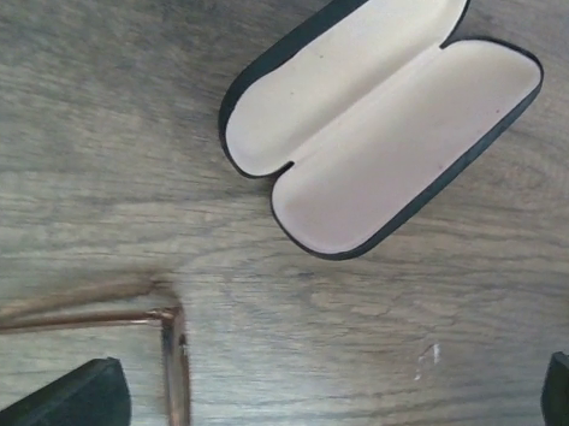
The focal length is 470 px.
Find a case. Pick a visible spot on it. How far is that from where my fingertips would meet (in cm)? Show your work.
Where the fingertips would meet: at (336, 385), depth ≈ 9.5 cm
Case: at (369, 106), depth ≈ 24.7 cm
Ahead = object depth - fingertip depth = 24.7 - 9.5 = 15.2 cm
Right of the fingertips ≈ 1.9 cm
Down from the fingertips ≈ -9.1 cm
Total distance = √(ahead² + right² + down²) = √(15.2² + 1.9² + (-9.1)²) = 17.8 cm
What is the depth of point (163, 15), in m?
0.218
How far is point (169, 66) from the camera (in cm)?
21.9
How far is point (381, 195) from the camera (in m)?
0.215
